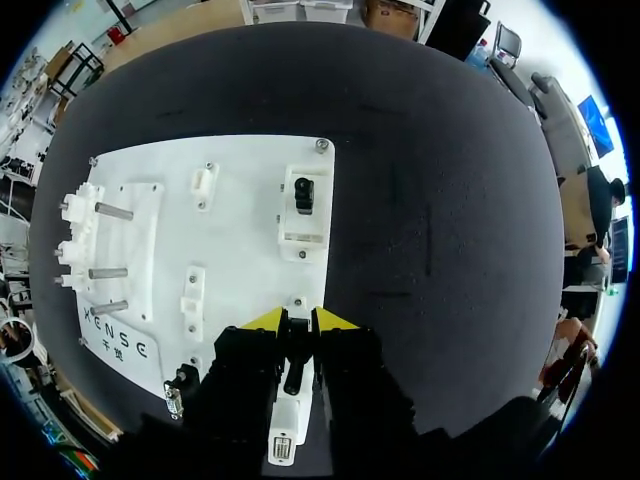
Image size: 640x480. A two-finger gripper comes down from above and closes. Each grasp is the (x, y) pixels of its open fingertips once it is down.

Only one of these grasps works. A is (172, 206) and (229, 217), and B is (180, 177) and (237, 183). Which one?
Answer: B

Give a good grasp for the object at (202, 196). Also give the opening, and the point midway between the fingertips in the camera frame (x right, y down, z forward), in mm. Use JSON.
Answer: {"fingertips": [[187, 185], [223, 192]], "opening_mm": 34, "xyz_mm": [-77, -34, 142]}

